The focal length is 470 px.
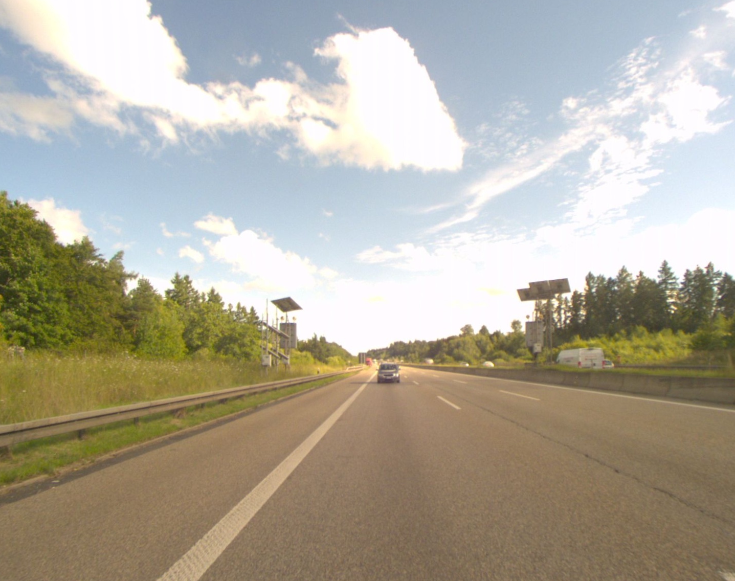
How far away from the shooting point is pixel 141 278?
3222 inches

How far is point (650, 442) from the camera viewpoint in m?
8.60

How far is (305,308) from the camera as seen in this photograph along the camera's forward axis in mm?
36929

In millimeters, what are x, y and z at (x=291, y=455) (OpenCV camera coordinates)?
(-1418, 3091, 8386)

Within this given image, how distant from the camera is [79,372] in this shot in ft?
55.7

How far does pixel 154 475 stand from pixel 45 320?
171 ft

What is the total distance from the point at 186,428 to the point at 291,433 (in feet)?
9.57

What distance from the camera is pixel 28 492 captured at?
6234mm

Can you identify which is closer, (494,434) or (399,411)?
(494,434)

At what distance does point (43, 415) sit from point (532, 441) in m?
11.5

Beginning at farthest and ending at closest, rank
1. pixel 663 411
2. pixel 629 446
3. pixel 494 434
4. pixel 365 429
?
pixel 663 411
pixel 365 429
pixel 494 434
pixel 629 446

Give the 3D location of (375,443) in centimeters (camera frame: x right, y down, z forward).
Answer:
(18, 316, 921)

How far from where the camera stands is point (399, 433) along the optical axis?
10424 millimetres

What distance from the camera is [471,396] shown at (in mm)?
20524

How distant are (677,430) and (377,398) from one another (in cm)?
1290

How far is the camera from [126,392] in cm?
1635

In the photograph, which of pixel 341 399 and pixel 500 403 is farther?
pixel 341 399

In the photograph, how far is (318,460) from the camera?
25.5 feet

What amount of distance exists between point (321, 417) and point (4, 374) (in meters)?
9.54

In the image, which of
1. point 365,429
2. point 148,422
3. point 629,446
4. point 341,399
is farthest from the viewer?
point 341,399

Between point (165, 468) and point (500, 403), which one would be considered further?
point (500, 403)

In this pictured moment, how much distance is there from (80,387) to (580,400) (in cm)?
1752

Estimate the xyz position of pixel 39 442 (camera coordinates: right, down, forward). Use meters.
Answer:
(-5.18, 2.42, 7.24)
